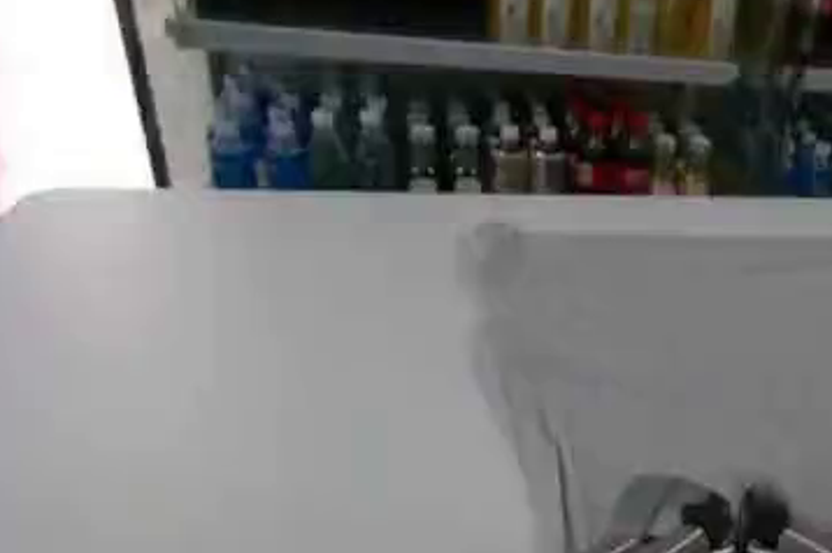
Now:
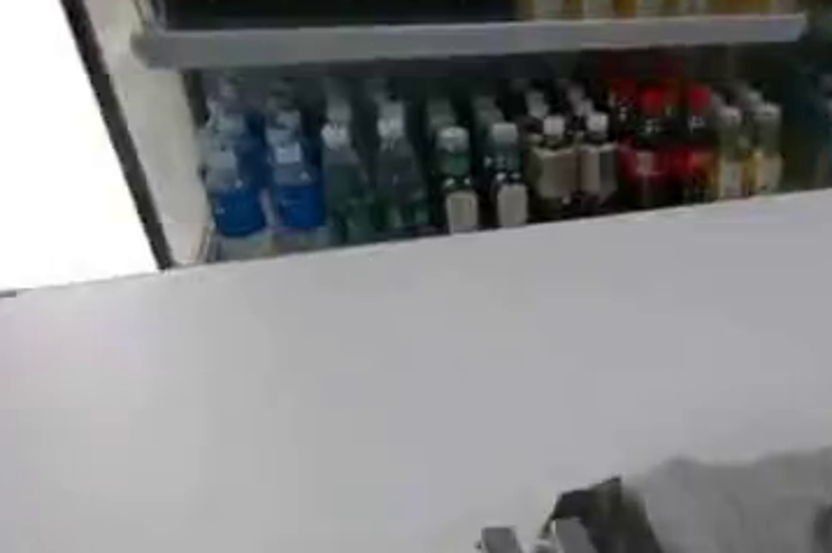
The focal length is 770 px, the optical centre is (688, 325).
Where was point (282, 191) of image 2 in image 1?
[274, 159]
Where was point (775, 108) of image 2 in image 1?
[706, 140]
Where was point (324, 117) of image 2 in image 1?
[317, 102]
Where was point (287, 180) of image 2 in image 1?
[279, 149]
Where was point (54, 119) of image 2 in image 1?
[100, 77]
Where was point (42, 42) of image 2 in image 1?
[100, 12]
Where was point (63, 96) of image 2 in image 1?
[111, 58]
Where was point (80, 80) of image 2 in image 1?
[126, 46]
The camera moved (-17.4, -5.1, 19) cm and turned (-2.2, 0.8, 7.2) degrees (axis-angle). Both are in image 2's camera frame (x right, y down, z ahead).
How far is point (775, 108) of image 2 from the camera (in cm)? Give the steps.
Match in image 1: (706, 140)
Lens distortion: small
With the camera's turn undone = (706, 140) rotated by (2.2, -0.8, -7.2) degrees = (670, 108)
Disparity in x = 670 - 775 = -105 px
Pixels from centre = 670 - 688 = -18 px
Depth = (focal length × move right - pixels from centre × move ahead) / disparity = (770 × (-17.4) - (-18) × 19) / (-105) = (-13398 - (-342)) / (-105) = -13056 / (-105) = 124.3 cm
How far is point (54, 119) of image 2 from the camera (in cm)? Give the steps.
Match in image 1: (100, 77)
Lens distortion: small
With the camera's turn undone = (100, 77) rotated by (2.2, -0.8, -7.2) degrees = (47, 120)
Disparity in x = 47 - 54 = -7 px, too small to triangulate
Depth by eye ≈ 142.2 cm
